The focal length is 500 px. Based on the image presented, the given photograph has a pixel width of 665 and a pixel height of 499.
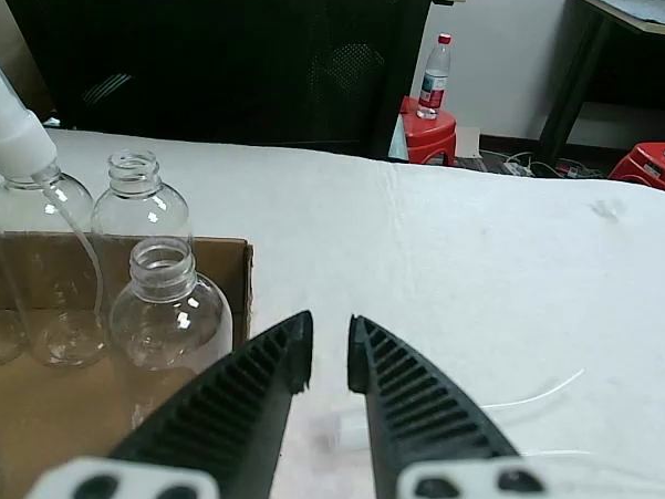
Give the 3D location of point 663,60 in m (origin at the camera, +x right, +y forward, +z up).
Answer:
(1.308, 1.948, 0.748)

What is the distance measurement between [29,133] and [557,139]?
234.8 cm

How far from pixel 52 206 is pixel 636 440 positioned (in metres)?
0.295

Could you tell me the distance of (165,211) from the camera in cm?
20.5

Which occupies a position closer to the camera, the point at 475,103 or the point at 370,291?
the point at 370,291

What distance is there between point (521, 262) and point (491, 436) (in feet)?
0.983

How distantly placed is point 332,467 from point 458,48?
6.982 ft

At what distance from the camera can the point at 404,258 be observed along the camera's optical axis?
1.153 feet

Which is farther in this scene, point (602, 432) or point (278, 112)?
point (278, 112)

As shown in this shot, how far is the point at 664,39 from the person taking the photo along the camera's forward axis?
1.894 meters

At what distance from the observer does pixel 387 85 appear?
0.582 meters

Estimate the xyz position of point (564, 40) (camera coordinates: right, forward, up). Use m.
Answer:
(0.973, 2.082, 0.876)

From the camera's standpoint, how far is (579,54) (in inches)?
80.58

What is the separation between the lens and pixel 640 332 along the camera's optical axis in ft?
1.048

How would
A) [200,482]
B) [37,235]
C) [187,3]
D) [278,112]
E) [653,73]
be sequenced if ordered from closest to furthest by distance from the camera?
[200,482] < [37,235] < [187,3] < [278,112] < [653,73]

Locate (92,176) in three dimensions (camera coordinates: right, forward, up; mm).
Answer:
(-186, 392, 57)

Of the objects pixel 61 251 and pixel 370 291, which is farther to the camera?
pixel 370 291

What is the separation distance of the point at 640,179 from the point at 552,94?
0.892 meters

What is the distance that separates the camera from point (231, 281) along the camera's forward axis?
26.9 centimetres

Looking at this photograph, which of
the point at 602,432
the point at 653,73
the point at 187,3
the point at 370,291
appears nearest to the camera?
the point at 602,432

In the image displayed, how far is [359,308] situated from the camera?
30.6 centimetres

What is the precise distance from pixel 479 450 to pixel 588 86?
2.314 meters

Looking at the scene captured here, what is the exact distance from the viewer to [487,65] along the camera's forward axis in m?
2.123
